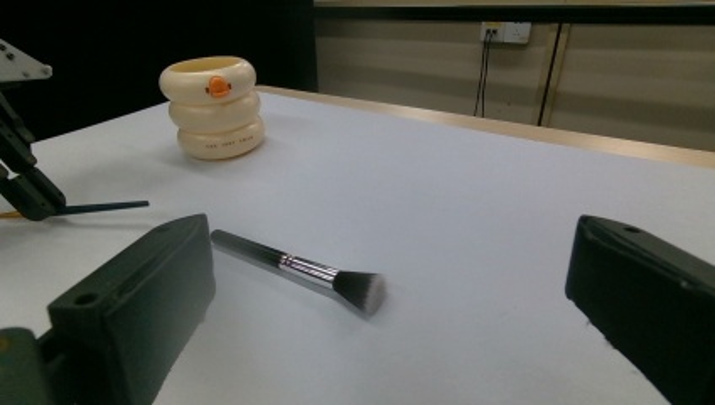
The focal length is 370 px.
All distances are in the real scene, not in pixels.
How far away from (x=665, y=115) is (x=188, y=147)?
4.854ft

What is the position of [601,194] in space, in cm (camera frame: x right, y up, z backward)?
(21.2, 0.7, -31.5)

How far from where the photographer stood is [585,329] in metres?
0.202

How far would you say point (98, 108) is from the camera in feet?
2.800

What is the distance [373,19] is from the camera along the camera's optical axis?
1445 millimetres

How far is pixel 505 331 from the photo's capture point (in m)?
0.205

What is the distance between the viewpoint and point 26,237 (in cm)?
31.2

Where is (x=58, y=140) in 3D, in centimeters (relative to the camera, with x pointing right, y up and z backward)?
(-41.8, 8.7, -50.9)

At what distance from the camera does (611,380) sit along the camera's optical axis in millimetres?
177

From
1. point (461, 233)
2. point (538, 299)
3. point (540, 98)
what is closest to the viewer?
point (538, 299)

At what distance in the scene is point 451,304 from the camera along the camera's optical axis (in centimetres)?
22.4

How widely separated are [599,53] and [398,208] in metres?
1.304

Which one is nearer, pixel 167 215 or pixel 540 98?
pixel 167 215

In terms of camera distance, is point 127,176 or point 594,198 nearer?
point 594,198

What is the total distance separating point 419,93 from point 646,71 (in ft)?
2.585

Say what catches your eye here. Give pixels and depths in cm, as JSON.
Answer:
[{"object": "brush", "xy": [295, 270], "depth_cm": 24.8}]

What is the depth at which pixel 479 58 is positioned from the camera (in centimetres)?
139.7

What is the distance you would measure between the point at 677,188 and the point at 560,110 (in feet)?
3.917
